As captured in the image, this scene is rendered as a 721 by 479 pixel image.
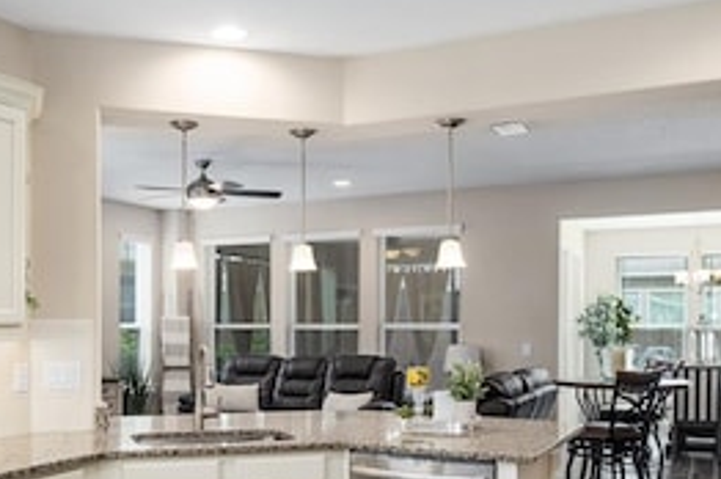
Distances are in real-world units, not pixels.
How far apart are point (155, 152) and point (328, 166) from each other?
1659mm

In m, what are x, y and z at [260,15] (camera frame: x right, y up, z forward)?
(-0.46, 0.96, 3.81)

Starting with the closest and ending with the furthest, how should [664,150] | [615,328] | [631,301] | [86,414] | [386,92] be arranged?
1. [86,414]
2. [386,92]
3. [664,150]
4. [615,328]
5. [631,301]

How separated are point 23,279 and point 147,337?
721cm

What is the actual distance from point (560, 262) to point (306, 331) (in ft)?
9.75

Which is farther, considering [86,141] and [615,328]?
[615,328]

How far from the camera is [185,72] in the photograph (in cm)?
418

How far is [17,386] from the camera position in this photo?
3.64 m

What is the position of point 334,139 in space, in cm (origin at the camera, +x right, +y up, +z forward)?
(-17, 55, 490)

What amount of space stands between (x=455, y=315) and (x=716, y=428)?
9.07ft

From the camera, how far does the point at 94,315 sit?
3865 mm

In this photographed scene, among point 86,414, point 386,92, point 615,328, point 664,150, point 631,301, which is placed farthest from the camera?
point 631,301

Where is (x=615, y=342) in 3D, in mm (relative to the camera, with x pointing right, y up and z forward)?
(2762, -1180, 9982)

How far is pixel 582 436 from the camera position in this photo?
19.1 ft

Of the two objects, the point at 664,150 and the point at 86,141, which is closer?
the point at 86,141

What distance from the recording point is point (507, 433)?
13.4ft

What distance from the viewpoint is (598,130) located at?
6.74 m

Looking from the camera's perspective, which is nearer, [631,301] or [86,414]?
[86,414]

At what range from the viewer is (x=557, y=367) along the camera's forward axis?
924 centimetres

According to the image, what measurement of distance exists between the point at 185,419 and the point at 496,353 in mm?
5600

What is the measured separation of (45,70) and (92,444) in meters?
1.76

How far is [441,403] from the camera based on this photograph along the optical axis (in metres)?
4.16

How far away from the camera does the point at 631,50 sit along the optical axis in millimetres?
4013
